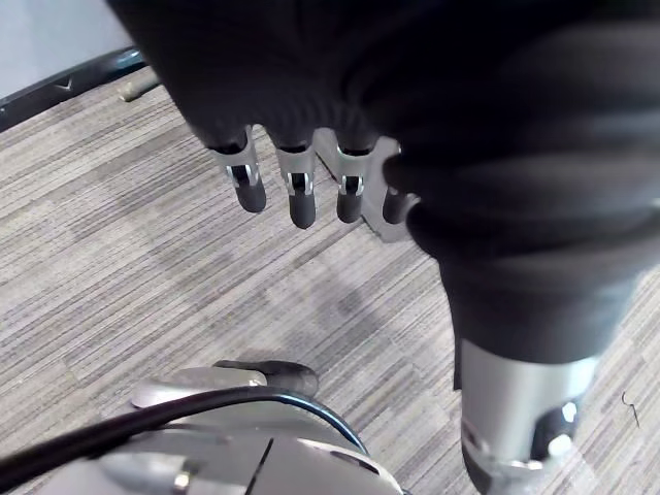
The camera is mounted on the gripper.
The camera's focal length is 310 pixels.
Input: So how far away from us is the spot at <53, 301> in this picture? Use mm. Return JSON.
Output: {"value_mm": 534}
Input: whats closer to the camera the spot at <157, 360> or the spot at <80, 454>
Return JSON.
Output: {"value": "spot at <80, 454>"}
Input: Order the spot at <556, 344> and the spot at <357, 260> by distance to the camera: which is closest? Return JSON.
Output: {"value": "spot at <556, 344>"}
Input: Determine the distance from the spot at <357, 260> to the spot at <53, 301>. Use mm. Return JSON.
Output: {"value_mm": 545}
Input: Estimate the camera's range to the spot at <147, 275>. Use mm. Return JSON.
Output: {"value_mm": 565}
Input: How much is the distance from the spot at <157, 360> to the spot at <80, 454>? Use mm. Return JSON.
Output: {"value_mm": 502}
Input: Camera distance of the spot at <291, 314>? Use mm. Return JSON.
Output: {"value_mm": 606}
Input: Estimate the true distance between the spot at <147, 275> and the spot at <291, 314>. Use mm. Return JSON.
Output: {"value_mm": 268}
